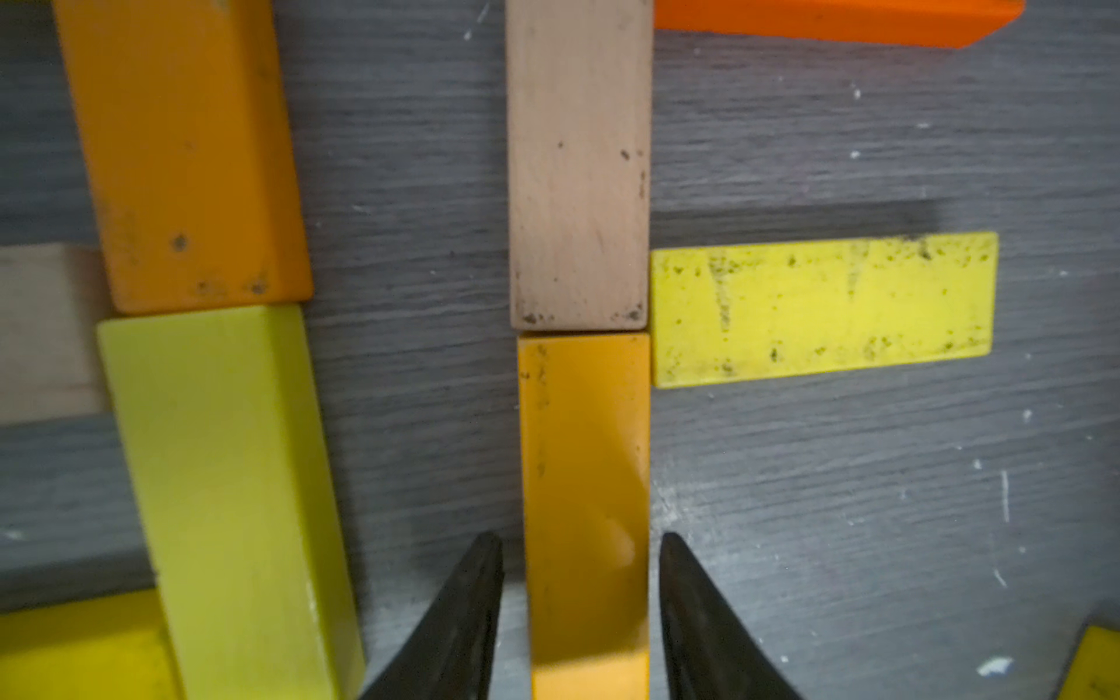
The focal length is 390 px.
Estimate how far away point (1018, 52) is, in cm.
10.6
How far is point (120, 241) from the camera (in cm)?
7.1
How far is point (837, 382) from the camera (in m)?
0.11
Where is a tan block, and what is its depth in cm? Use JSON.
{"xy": [578, 164], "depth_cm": 7.9}
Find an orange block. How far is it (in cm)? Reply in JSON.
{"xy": [584, 485], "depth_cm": 8.4}
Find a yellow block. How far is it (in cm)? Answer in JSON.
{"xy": [821, 308], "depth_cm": 9.1}
